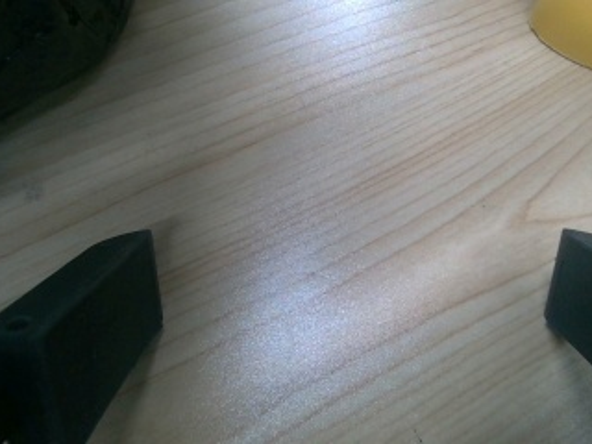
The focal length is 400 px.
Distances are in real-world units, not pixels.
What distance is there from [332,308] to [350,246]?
0.056 ft

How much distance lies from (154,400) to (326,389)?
3.9 centimetres

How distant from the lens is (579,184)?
112 mm

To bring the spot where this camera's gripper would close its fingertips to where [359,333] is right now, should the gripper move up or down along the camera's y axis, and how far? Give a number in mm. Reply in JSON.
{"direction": "down", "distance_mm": 20}

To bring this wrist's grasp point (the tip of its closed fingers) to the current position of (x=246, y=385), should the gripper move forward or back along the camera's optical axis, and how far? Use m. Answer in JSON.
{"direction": "back", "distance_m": 0.020}

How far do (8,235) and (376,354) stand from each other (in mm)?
99

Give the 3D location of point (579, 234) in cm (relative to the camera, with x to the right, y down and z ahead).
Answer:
(5.8, 0.2, 7.9)

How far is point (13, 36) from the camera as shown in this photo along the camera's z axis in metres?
0.090

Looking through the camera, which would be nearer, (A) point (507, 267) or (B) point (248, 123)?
(A) point (507, 267)

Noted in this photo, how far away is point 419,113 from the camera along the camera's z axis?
12.5 centimetres

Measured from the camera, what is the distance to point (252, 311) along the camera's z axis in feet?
0.328

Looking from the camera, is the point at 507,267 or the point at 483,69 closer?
the point at 507,267

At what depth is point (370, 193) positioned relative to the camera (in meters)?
0.113

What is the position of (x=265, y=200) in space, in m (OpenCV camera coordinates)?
(-0.008, -0.006, 0.113)

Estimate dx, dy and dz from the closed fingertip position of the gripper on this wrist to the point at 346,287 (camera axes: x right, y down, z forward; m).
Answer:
(-0.001, 0.009, -0.011)

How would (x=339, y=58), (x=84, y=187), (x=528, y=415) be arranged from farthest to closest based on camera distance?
1. (x=339, y=58)
2. (x=84, y=187)
3. (x=528, y=415)

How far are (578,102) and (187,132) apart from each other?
0.405 ft

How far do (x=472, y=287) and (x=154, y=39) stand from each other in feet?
0.420

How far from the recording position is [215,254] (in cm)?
10.6

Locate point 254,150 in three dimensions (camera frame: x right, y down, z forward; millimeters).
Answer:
(-12, -21, 120)

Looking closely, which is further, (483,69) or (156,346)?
(483,69)

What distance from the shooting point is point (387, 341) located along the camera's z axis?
3.77 inches

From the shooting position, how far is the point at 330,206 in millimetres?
112

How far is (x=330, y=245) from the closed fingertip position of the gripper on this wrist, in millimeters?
8

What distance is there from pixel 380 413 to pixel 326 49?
0.374ft

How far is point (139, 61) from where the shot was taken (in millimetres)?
134

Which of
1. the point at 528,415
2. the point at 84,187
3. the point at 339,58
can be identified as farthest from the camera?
the point at 339,58
